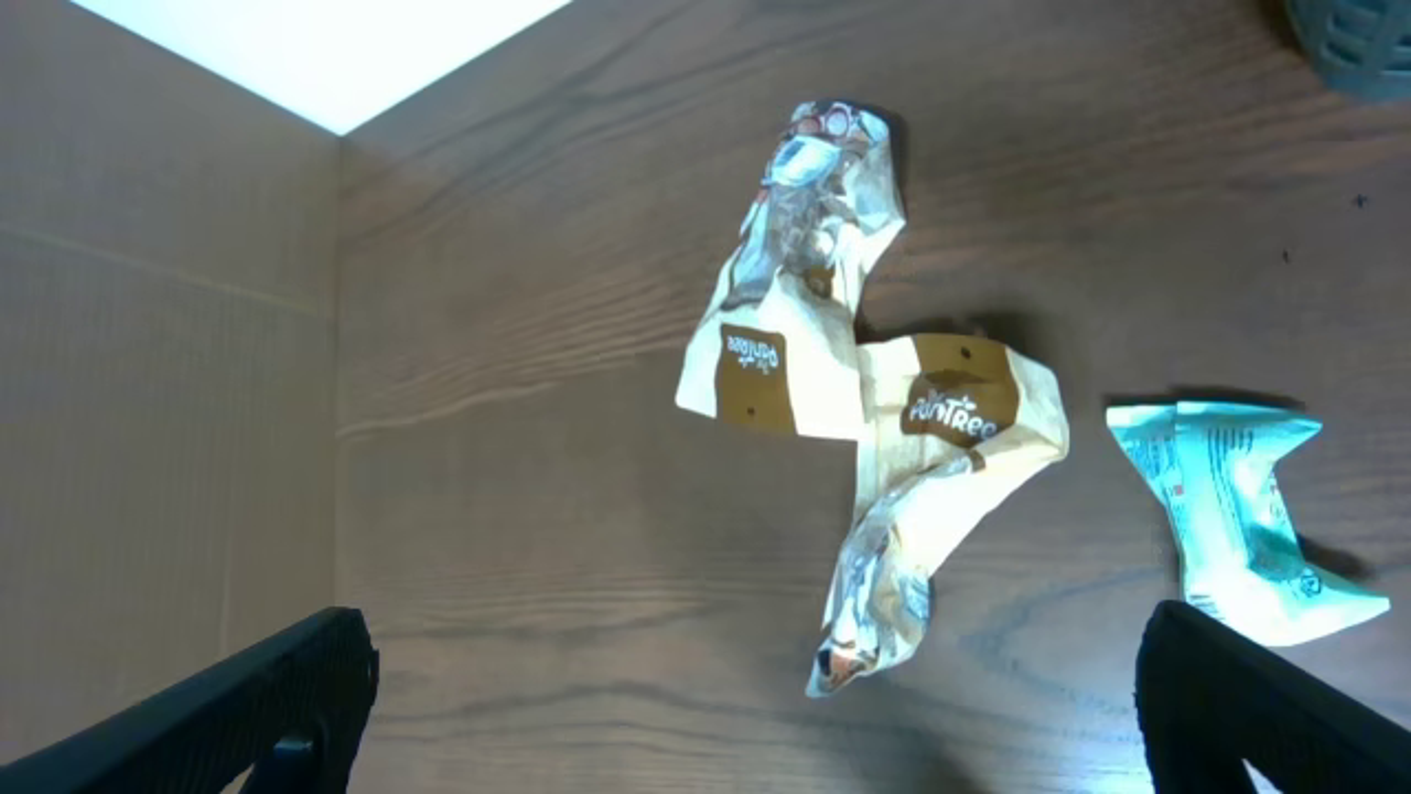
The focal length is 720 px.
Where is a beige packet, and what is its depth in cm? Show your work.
Pixel: (772, 351)
Edge pixels: (765, 426), (832, 102)
Size in pixels = sqrt((832 - 765)^2 + (426 - 102)^2) = 331 px
Physical size: about 21.9 cm
Depth = focal length * physical size / size in pixels = 720 * 21.9 / 331 = 47.6 cm
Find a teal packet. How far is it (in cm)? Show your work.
Pixel: (1202, 448)
Edge pixels: (1205, 402), (1298, 643)
Size in pixels = sqrt((1298 - 1205)^2 + (643 - 402)^2) = 258 px
Physical size: about 11.3 cm
Depth = focal length * physical size / size in pixels = 720 * 11.3 / 258 = 31.5 cm
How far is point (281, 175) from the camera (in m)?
0.73
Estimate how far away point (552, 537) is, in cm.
56.1
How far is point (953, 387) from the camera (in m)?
0.39
